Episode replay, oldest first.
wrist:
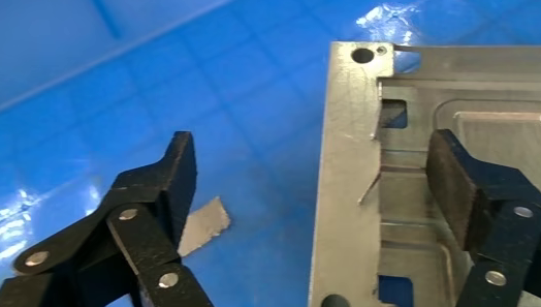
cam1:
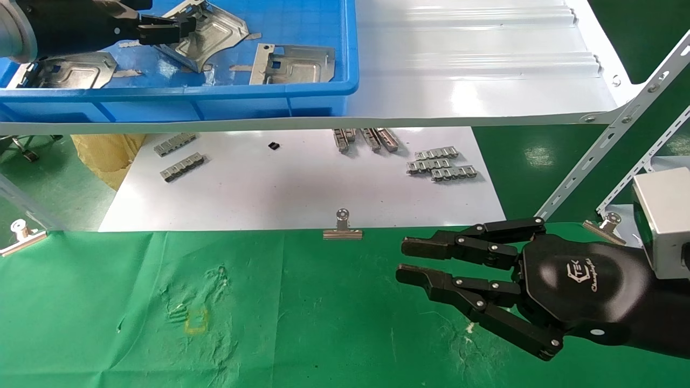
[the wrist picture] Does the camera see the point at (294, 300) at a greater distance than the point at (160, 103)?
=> No.
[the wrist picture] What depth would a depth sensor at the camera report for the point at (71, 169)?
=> 29.9 centimetres.
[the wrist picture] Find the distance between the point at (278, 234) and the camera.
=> 24.6 centimetres.
